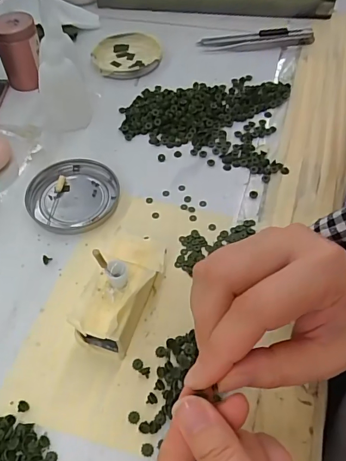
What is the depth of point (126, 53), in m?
0.47
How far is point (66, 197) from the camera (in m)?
0.35
